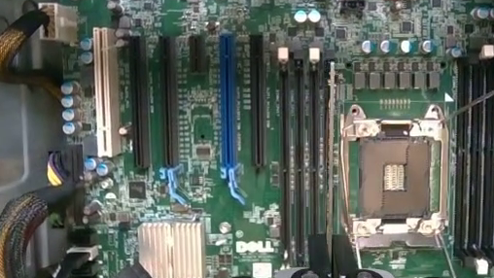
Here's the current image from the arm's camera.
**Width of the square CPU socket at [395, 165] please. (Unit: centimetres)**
5.0

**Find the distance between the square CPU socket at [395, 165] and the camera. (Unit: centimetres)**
27.5

